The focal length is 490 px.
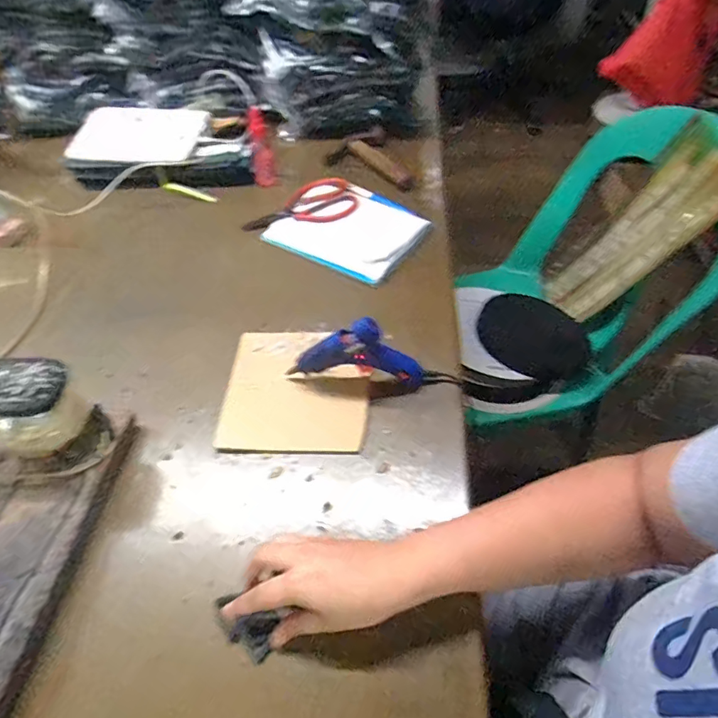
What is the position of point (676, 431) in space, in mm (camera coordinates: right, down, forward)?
(839, 191, 1284)

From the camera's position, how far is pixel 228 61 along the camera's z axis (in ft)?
2.876

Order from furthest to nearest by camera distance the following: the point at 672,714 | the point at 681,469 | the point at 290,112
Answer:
the point at 290,112 > the point at 681,469 > the point at 672,714

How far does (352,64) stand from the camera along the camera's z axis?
32.05 inches

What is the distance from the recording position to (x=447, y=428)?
510mm

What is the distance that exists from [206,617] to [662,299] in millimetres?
883

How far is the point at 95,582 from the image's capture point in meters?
0.419

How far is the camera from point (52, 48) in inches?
35.97

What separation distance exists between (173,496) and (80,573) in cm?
9.6

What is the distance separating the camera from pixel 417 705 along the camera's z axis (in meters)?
0.361

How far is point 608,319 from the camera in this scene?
0.923m

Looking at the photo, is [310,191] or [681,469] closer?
[681,469]

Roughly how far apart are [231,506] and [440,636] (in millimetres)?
218

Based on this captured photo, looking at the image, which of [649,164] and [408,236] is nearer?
[408,236]

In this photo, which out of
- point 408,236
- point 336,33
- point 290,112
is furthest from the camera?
point 290,112

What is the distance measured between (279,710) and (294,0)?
35.83 inches

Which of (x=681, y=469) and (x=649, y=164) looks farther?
(x=649, y=164)

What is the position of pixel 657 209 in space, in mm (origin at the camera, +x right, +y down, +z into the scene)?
(494, -248, 806)

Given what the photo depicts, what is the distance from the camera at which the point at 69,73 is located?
94.9 centimetres

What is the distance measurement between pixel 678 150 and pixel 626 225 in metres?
0.131

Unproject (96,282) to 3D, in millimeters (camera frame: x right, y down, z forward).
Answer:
(-372, -109, 691)

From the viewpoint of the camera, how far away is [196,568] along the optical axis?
16.98 inches

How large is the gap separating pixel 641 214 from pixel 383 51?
510 mm
